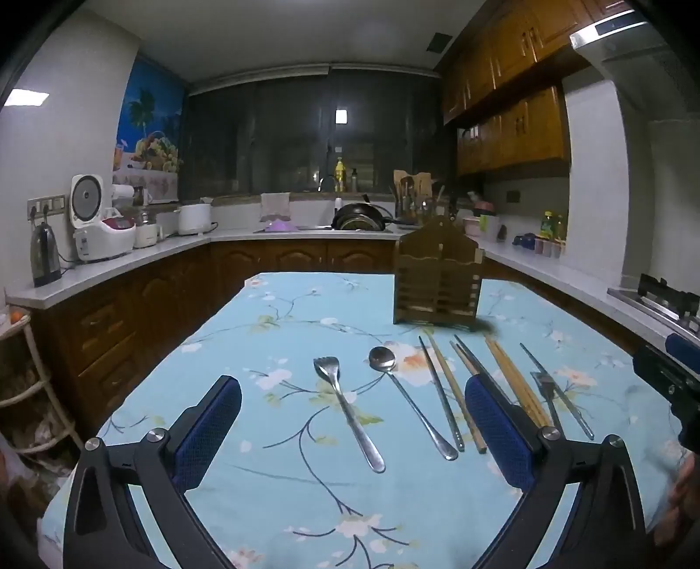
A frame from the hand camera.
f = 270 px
What distance separates the point at <261, 73> from the camera in m? Answer in JSON. Answer: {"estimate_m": 1.71}
For the point at <226, 102> and the point at <148, 247>, which is farther from the camera? Answer in JSON. Answer: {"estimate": "point at <226, 102>"}
Please report the distance between the lens and the point at <390, 92>. Report lengths in m. Answer in JSON. Answer: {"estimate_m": 1.86}
Is it more than 1 m from the camera to the point at <452, 181>? Answer in JSON. Answer: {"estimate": true}
Estimate the camera's range to the point at <503, 157>. Report lengths in m. Answer in JSON. Answer: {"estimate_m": 1.36}
Compute the depth of the point at <283, 92> in camera coordinates. Report lengths in m. Answer in JSON. Answer: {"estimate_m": 1.87}
Estimate the distance that separates the point at <452, 181> and the point at <148, 247>. Report lengths in m. Answer in JSON. Answer: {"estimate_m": 2.18}
